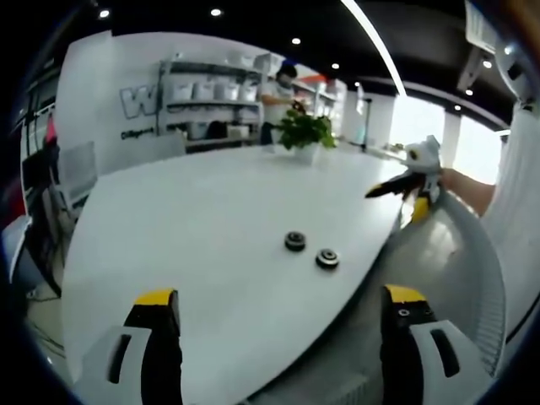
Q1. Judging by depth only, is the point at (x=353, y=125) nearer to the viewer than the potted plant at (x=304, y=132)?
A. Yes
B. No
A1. B. No

